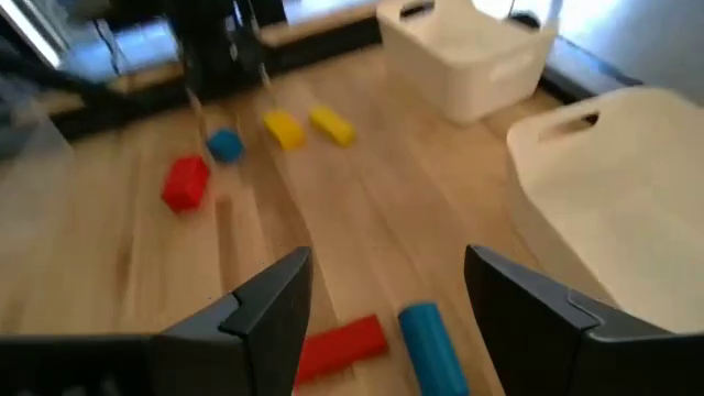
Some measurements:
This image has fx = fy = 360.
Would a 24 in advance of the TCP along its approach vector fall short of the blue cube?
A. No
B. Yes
A.
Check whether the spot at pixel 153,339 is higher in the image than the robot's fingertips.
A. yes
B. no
B.
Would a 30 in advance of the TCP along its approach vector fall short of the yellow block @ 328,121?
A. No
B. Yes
A.
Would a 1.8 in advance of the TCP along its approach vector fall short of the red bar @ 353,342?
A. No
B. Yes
B.
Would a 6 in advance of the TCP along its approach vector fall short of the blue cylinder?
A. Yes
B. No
B.
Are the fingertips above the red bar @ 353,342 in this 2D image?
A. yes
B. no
A.
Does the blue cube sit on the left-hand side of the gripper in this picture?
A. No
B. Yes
B.
